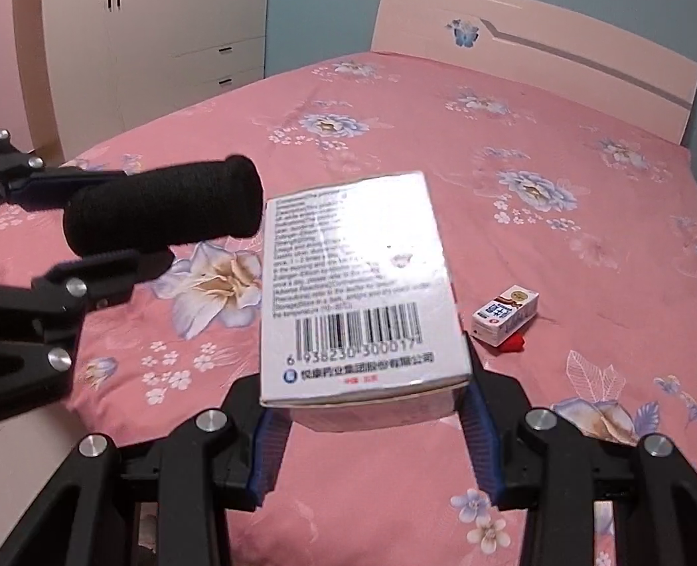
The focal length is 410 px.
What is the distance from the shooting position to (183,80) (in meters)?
2.062

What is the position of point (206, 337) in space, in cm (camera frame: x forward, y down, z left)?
(52.6, 7.6, 19.1)

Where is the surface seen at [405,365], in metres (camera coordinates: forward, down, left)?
(0.076, 0.016, -0.011)

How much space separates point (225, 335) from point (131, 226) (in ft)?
1.345

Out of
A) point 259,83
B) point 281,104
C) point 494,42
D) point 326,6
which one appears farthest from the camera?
point 326,6

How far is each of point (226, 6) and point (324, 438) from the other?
100.52 inches

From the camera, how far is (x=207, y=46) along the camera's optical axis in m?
2.077

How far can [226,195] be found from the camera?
13.2cm

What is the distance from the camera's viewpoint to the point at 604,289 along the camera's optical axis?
26.11 inches

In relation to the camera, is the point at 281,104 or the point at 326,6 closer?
the point at 281,104

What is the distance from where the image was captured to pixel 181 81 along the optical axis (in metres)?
2.056

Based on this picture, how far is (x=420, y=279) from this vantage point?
0.275 ft

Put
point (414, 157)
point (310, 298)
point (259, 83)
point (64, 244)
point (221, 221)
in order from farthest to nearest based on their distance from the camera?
point (259, 83) → point (414, 157) → point (64, 244) → point (221, 221) → point (310, 298)

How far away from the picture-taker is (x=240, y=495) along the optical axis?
7.0 centimetres

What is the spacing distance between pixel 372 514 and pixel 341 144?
35.24 inches

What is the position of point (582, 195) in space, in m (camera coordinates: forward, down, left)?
(0.953, -0.227, -0.630)

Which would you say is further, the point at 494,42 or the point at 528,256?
the point at 494,42

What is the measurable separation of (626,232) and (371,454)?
2.729 feet

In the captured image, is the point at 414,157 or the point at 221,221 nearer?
the point at 221,221

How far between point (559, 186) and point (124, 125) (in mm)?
2099

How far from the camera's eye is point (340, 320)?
8.3 centimetres

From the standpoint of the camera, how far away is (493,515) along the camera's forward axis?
362 millimetres

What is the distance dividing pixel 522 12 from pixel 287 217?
2.156 metres
